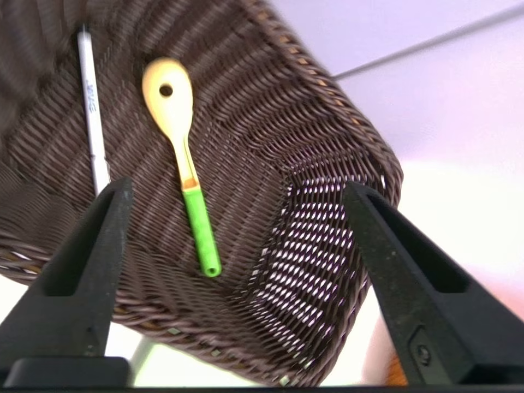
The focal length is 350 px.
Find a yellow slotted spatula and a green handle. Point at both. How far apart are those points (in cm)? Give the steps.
Yellow slotted spatula: at (167, 91), depth ~ 26.7 cm
Green handle: at (208, 257), depth ~ 29.6 cm
Offset in the image plane ~ 13.4 cm
Depth offset = 29.6 - 26.7 = 2.9 cm
Distance = sqrt(offset in the image plane**2 + depth offset**2) = sqrt(13.4**2 + 2.9**2) = 13.7 cm
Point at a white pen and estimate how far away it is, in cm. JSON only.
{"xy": [92, 109], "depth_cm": 24.9}
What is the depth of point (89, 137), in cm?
25.2
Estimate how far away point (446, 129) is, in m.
0.240
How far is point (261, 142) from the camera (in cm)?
31.9
